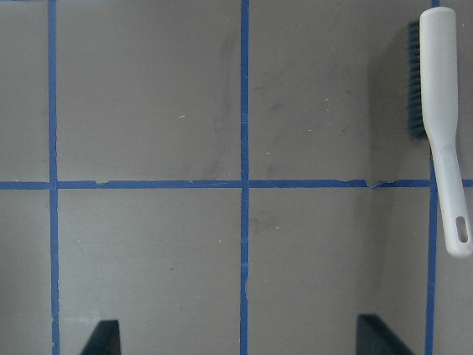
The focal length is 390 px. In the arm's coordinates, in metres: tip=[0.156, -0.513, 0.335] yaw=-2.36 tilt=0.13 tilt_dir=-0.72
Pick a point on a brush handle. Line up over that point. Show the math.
Brush handle: at (438, 21)
Where the gripper would land: (221, 237)
Gap right in the image ≈ 0.244 m
Gap up in the image ≈ 0.241 m
Image right, in the arm's axes = (cos(yaw), sin(yaw)) = (cos(-2.36), sin(-2.36)) = (-0.710, -0.704)
Image up, in the arm's axes = (-sin(yaw), cos(yaw)) = (0.704, -0.710)
Move = gap right * image right + gap up * image up = 0.244 * (-0.710, -0.704) + 0.241 * (0.704, -0.710) = (-0.004, -0.343) m
Target = tip + move = (0.156, -0.513) + (-0.004, -0.343) = (0.152, -0.856) m
Distance to move = sqrt((-0.004)^2 + (-0.343)^2) = 0.343 m
Lined up already (within 0.02 m)? 0.343 >= 0.02, so no
